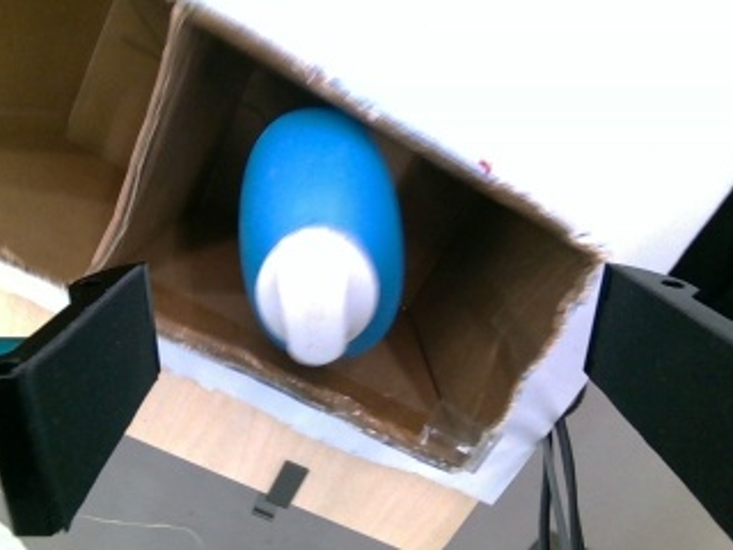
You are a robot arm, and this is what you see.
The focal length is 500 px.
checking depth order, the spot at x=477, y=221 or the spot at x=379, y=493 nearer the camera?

spot at x=477, y=221

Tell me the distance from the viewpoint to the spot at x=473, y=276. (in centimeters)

26.2

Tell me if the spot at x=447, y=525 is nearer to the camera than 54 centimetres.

yes

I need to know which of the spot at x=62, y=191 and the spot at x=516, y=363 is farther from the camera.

spot at x=62, y=191

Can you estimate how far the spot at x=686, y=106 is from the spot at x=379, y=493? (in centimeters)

35.3

